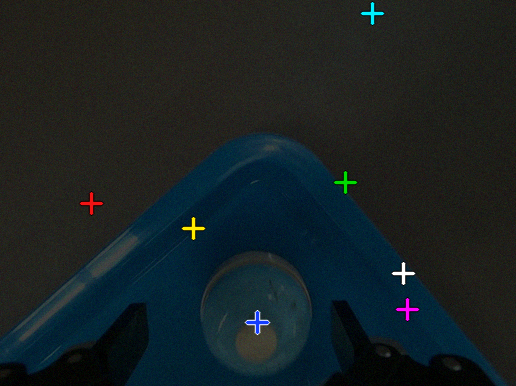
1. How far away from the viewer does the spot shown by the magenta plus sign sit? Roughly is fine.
Around 163 millimetres.
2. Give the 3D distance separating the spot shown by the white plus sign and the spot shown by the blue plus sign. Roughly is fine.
Around 79 millimetres.
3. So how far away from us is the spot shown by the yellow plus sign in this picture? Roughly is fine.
Around 177 millimetres.
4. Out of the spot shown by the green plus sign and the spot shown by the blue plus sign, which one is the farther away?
The spot shown by the green plus sign.
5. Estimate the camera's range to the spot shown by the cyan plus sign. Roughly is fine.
Around 179 millimetres.
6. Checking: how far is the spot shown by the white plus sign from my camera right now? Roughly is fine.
Around 160 millimetres.
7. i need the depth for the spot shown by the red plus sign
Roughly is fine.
Around 185 millimetres.
